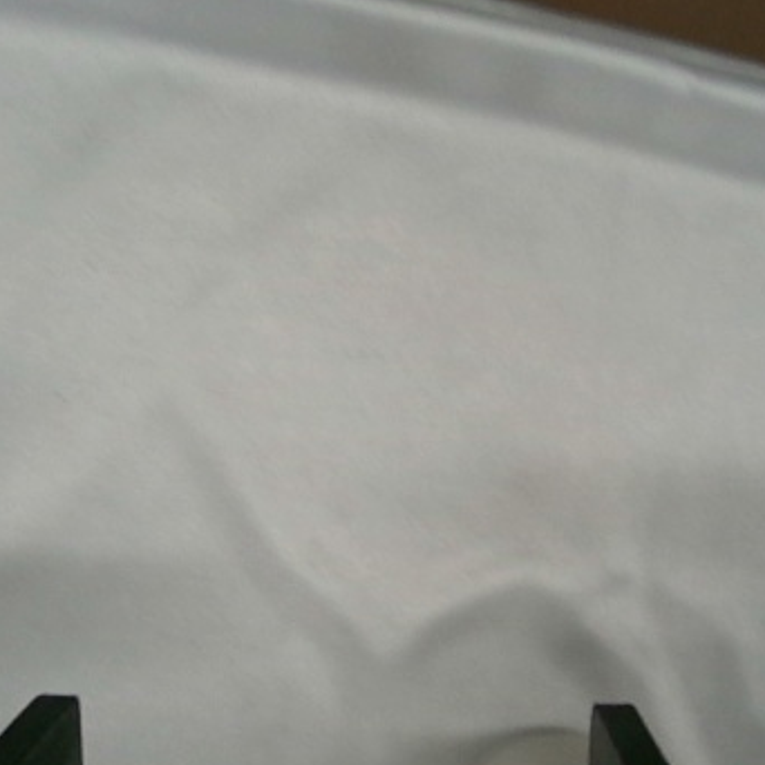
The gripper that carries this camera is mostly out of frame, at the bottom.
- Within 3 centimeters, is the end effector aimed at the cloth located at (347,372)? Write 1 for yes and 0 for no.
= 0
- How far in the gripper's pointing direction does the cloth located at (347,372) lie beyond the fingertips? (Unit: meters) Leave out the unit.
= 0.154
